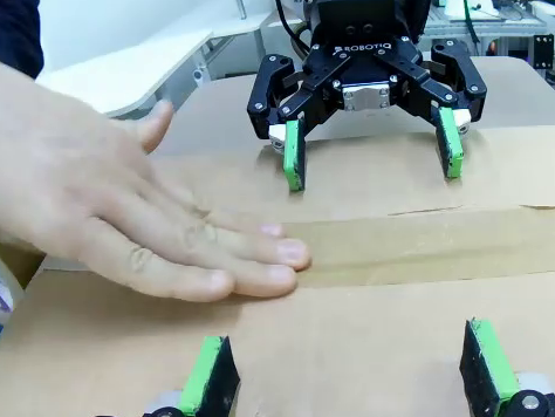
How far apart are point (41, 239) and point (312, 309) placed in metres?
0.12

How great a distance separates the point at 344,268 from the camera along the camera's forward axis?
0.731 feet

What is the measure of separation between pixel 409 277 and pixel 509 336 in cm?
6.0

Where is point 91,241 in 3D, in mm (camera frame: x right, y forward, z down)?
(-83, 177, 15)

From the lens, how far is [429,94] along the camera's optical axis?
26.8 centimetres

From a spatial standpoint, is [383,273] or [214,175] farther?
[214,175]

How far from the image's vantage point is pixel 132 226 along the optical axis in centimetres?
19.1

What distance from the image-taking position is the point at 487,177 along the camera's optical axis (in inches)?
10.18

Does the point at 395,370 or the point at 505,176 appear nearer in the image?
the point at 395,370

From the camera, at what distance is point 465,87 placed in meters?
0.27

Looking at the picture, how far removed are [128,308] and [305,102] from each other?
0.17 meters

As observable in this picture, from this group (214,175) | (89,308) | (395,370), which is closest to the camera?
(395,370)

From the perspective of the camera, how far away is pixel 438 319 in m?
0.16

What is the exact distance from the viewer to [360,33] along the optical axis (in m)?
0.29

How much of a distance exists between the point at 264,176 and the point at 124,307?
14.2 centimetres

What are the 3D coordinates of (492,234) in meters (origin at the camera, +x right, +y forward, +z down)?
(0.122, 0.220, 0.015)

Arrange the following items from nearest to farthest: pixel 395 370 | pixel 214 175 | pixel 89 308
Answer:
pixel 395 370, pixel 89 308, pixel 214 175

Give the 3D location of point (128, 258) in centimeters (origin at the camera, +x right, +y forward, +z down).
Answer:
(-6.8, 18.4, 2.2)

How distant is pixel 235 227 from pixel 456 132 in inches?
5.87

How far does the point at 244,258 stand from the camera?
8.51 inches

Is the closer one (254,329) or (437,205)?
(254,329)

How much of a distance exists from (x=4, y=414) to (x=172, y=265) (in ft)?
0.36

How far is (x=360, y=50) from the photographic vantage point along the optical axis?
29.6cm
